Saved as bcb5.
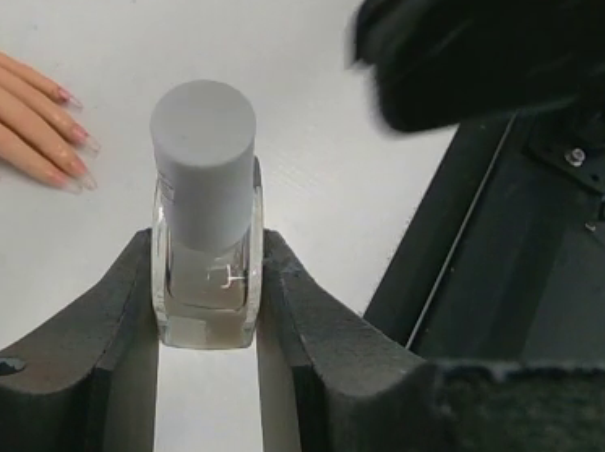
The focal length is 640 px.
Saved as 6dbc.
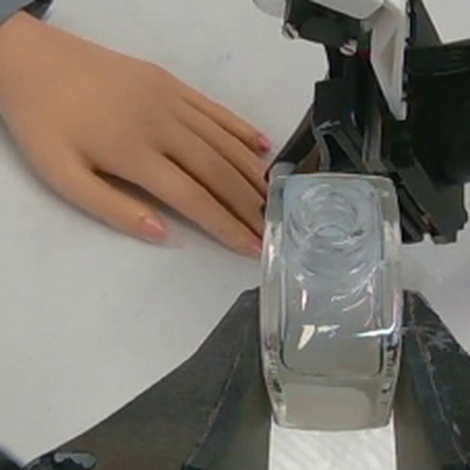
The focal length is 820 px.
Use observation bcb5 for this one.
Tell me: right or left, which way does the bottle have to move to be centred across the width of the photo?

right

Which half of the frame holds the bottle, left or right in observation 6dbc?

right

